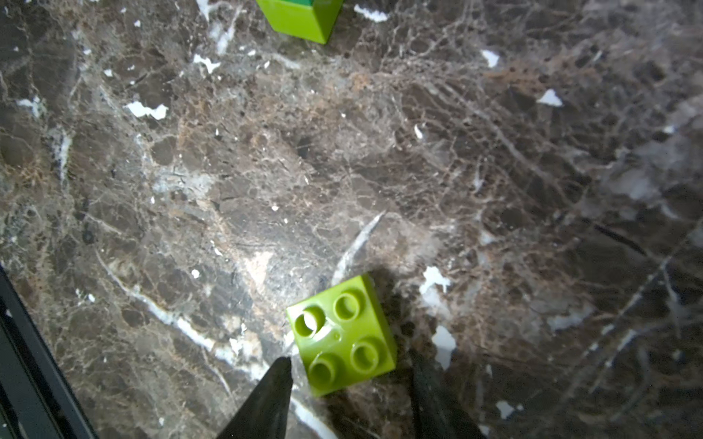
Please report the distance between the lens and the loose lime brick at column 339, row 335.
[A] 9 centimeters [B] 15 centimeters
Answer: [A]
